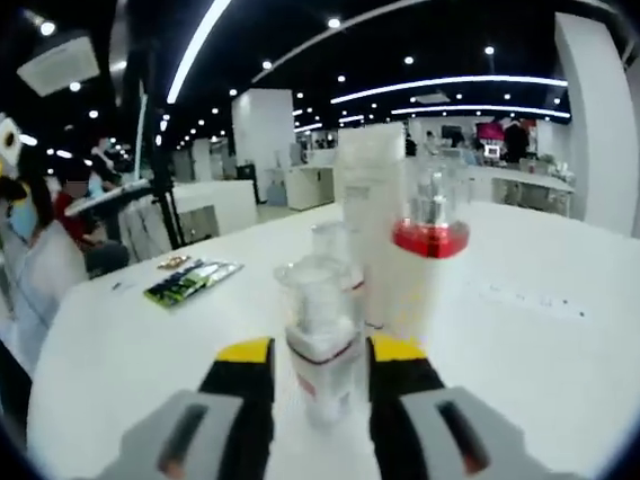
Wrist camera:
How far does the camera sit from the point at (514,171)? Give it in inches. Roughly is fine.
76in.
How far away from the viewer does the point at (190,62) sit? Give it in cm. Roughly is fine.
212cm.
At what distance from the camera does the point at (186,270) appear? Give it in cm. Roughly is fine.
38cm.
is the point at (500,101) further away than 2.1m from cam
Yep.
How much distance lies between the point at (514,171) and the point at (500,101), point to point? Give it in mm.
3899mm.
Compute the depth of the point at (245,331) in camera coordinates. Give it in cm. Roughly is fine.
23cm.
